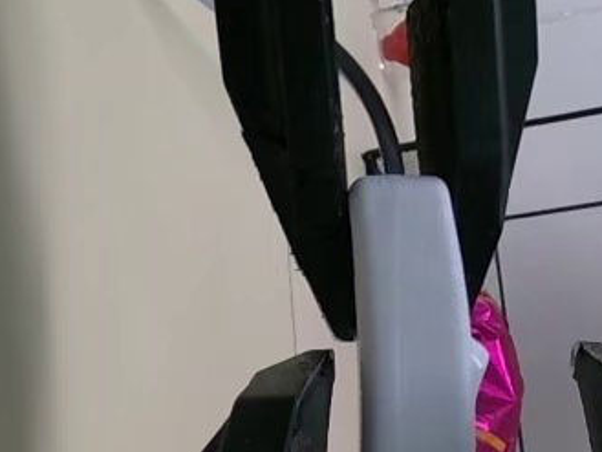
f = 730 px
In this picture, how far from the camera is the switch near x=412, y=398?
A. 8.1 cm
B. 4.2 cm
A. 8.1 cm
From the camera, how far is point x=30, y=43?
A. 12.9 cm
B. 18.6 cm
B. 18.6 cm
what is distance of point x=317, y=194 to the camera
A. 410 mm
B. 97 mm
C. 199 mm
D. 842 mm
B. 97 mm
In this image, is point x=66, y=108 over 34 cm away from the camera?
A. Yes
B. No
B. No
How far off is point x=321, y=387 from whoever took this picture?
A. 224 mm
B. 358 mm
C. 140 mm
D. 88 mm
D. 88 mm
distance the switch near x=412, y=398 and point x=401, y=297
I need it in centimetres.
1.2 cm
